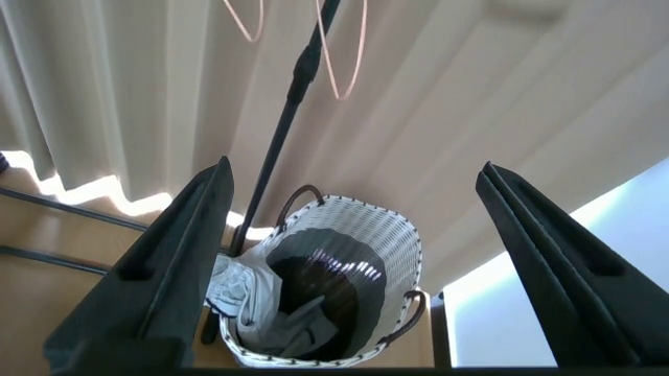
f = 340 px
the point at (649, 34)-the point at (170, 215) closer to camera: The point at (170, 215).
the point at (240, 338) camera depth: 65cm.
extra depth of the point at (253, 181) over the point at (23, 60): 31cm.
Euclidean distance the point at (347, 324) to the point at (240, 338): 50cm.
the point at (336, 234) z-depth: 103cm.
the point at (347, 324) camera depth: 108cm.
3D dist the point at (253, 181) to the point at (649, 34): 96cm.
